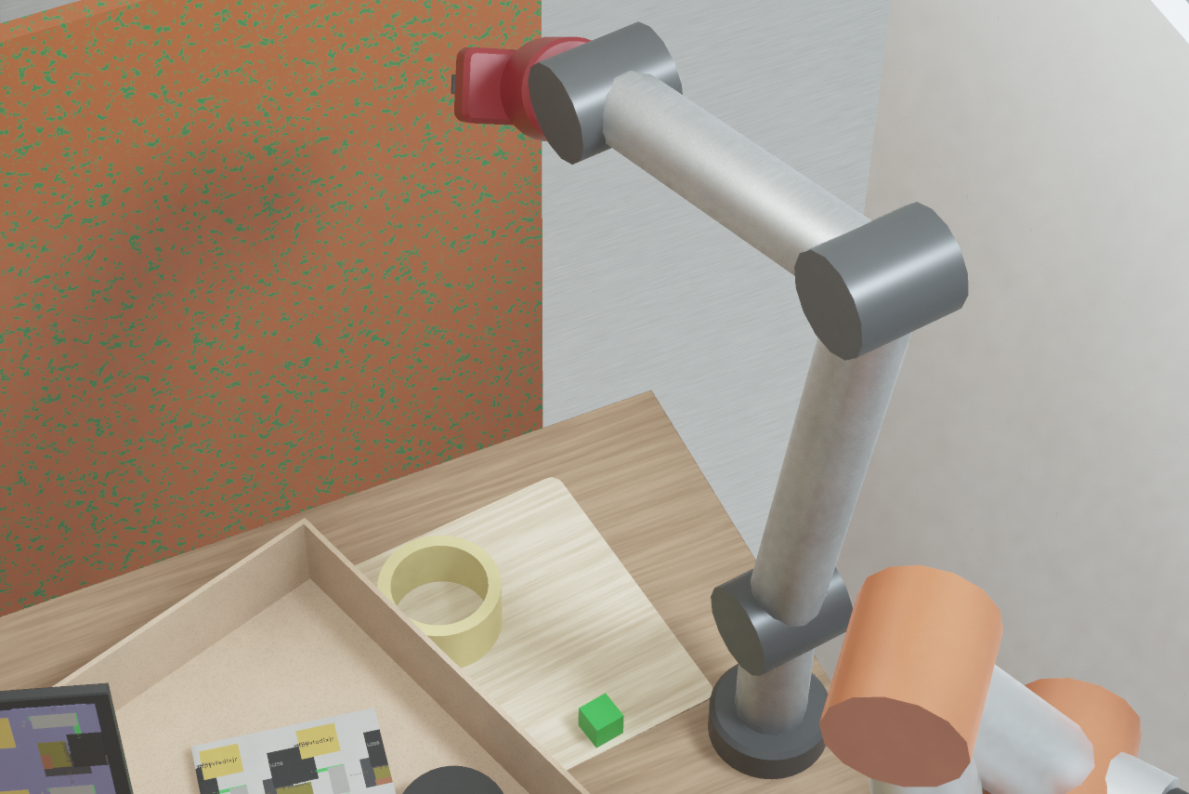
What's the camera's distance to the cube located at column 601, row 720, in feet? 6.7 feet
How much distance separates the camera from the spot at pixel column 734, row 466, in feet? 10.4 feet
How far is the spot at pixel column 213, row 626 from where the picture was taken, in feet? 6.9 feet
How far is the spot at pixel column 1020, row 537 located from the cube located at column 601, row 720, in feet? 1.3 feet
